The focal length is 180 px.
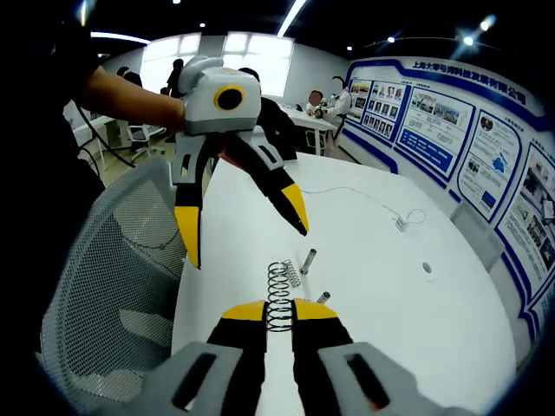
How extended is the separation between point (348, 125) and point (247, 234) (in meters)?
4.412

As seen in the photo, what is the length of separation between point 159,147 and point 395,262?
3.371m

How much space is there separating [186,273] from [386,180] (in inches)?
37.84

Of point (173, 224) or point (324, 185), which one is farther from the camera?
point (324, 185)

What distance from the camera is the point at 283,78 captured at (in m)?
3.525

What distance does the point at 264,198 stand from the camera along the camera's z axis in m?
0.489

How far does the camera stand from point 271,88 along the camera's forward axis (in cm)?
366.4

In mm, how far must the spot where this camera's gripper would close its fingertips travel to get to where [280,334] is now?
152

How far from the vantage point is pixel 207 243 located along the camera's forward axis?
333 mm

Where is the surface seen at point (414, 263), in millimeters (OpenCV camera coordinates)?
(362, 134, 388)

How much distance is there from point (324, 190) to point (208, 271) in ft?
1.472

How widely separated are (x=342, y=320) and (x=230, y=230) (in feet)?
0.920

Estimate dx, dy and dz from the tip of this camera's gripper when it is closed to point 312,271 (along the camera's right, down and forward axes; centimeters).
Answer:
(5.6, 4.6, 20.5)

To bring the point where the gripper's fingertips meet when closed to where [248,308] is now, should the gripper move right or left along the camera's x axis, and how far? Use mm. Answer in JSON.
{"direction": "left", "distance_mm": 21}

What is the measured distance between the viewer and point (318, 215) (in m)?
0.477

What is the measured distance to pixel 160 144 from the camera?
8.481ft

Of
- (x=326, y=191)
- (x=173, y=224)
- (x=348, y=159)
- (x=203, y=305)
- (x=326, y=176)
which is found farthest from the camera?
(x=348, y=159)

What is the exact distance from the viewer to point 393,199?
674 mm

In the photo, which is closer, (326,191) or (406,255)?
(406,255)

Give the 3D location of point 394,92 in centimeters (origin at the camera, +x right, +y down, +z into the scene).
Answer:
(195.3, -211.2, 216.9)

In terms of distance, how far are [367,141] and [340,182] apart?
10.439 ft

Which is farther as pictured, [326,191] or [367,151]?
[367,151]

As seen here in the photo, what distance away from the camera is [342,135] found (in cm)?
415.7

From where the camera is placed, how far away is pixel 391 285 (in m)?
0.325

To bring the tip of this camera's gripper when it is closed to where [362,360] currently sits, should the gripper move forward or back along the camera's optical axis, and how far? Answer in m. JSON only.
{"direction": "back", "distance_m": 0.082}

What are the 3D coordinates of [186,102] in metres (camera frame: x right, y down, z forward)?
(-0.087, -0.104, 0.130)

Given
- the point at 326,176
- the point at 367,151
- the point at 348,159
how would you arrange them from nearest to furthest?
the point at 326,176 < the point at 367,151 < the point at 348,159
